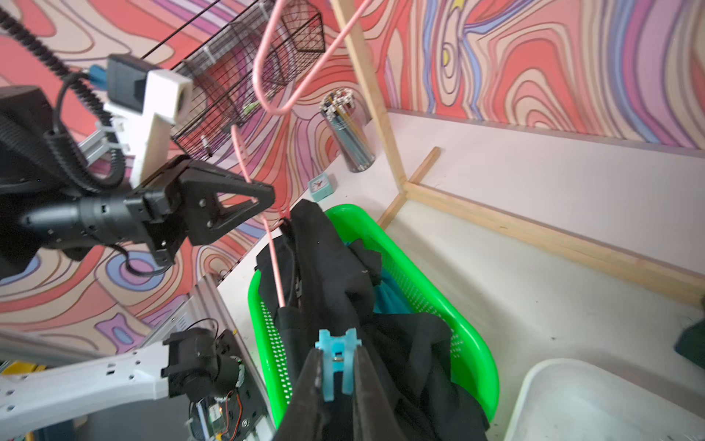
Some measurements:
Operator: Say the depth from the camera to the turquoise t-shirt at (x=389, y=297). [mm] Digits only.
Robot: 393
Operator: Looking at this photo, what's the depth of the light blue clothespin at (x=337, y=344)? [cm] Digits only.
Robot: 9.3
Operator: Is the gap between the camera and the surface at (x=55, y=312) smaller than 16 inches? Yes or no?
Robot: No.
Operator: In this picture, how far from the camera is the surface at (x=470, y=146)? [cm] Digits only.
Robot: 57.4
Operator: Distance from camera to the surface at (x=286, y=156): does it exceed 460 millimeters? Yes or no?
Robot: Yes.
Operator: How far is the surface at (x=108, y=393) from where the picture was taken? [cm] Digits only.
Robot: 33.6
